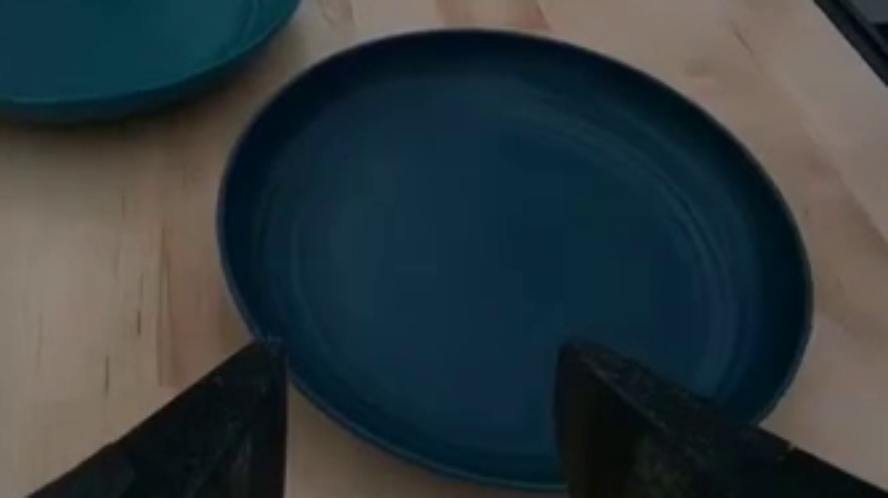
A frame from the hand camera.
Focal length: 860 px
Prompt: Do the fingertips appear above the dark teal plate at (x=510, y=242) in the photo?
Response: no

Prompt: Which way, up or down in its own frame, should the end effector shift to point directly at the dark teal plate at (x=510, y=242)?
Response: down

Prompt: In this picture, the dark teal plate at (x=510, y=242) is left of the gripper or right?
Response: right

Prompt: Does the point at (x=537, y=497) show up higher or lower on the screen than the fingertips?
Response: lower

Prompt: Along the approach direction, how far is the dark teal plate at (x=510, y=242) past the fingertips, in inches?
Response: 7.7 in

